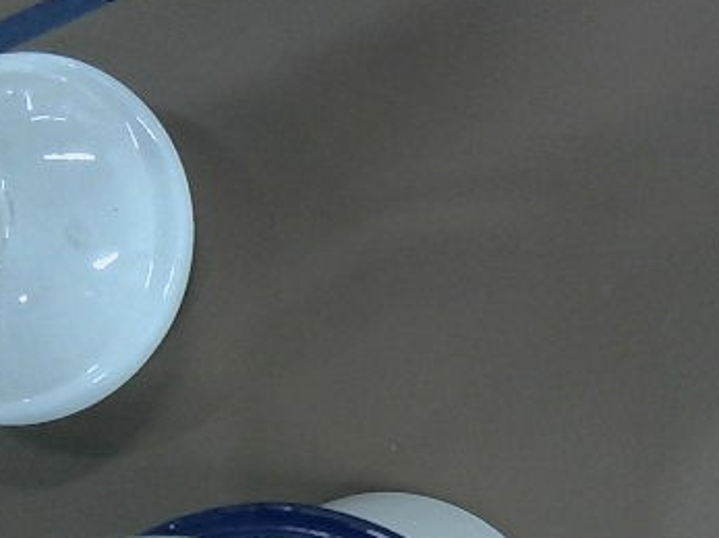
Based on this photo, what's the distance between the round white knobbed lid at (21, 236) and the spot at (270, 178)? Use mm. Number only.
70
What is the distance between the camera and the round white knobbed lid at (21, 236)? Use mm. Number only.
276
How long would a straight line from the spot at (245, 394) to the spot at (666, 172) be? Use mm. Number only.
133
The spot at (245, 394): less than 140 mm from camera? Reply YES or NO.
NO
